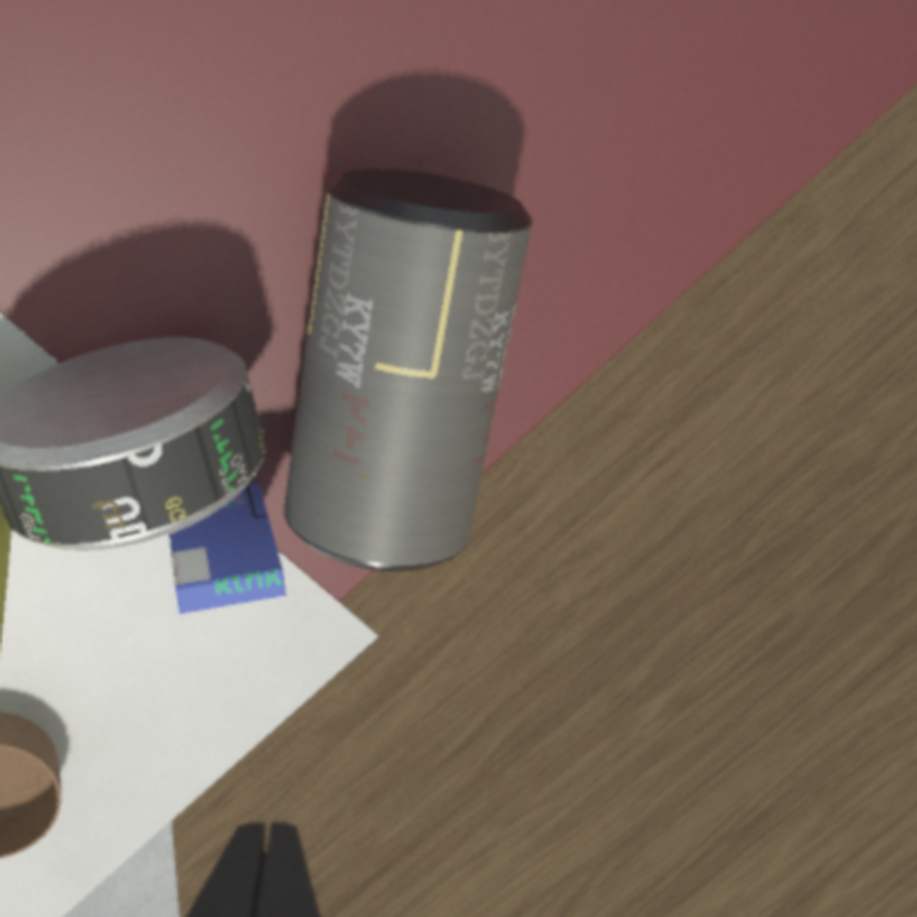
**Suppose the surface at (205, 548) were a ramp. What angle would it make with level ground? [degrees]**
90

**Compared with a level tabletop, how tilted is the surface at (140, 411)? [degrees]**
90

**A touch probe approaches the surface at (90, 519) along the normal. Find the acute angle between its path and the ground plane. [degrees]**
73

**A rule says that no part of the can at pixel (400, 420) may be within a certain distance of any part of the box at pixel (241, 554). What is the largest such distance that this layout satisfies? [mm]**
5

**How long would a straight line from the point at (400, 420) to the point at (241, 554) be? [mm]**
72

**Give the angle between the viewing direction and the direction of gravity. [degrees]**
29

